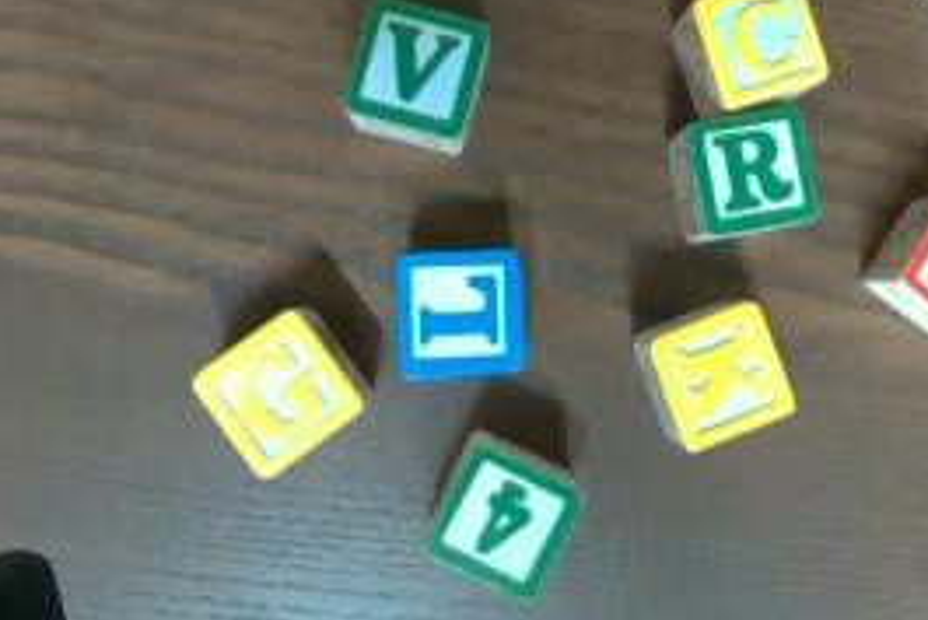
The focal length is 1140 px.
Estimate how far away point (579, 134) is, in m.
0.314
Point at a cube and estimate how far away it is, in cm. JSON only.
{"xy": [278, 387], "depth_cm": 27.1}
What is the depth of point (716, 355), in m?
0.284
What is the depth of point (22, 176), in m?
0.295
